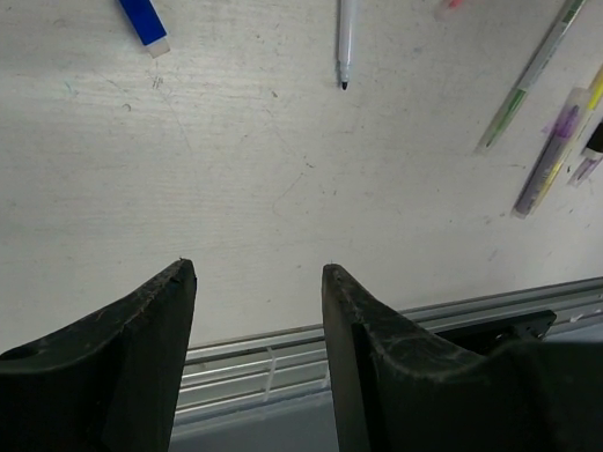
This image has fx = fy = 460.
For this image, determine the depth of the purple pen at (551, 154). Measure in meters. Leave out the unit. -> 0.390
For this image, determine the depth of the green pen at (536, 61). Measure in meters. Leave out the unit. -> 0.328
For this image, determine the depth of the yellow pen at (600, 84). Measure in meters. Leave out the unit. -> 0.374
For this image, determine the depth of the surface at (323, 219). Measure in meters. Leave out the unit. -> 0.332
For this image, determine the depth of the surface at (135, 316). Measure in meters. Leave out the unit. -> 0.095
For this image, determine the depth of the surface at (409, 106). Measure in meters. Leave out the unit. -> 0.306
